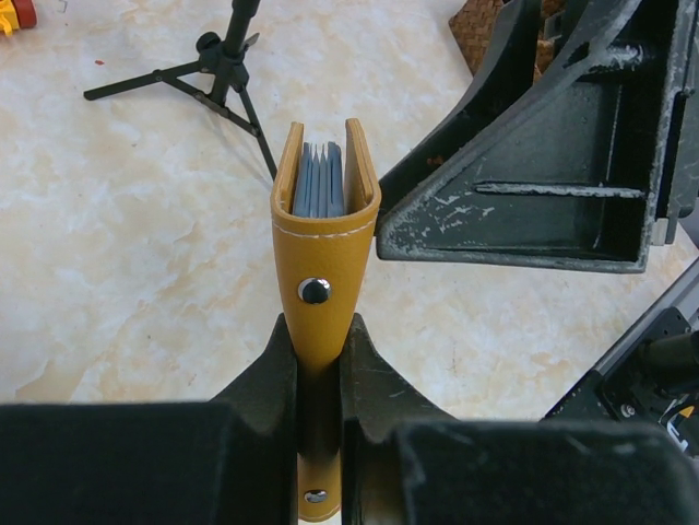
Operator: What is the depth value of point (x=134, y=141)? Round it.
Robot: 0.39 m.
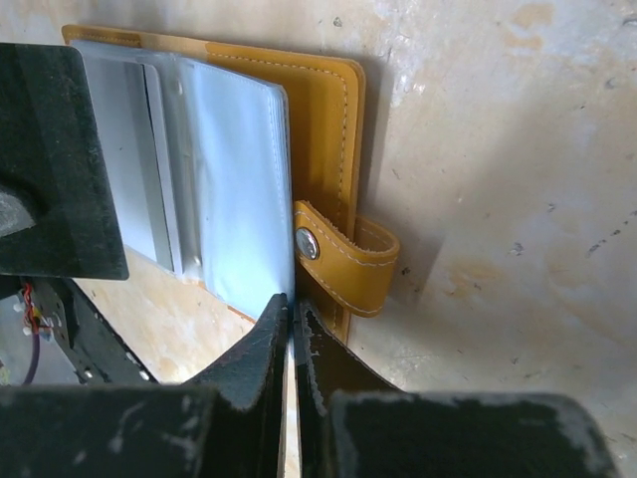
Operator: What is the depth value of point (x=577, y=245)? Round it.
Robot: 0.09 m.
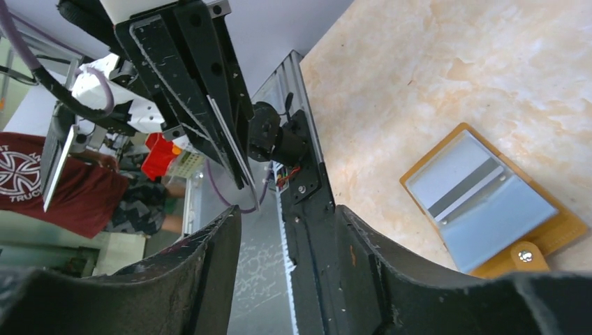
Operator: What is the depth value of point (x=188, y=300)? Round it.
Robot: 0.07 m.
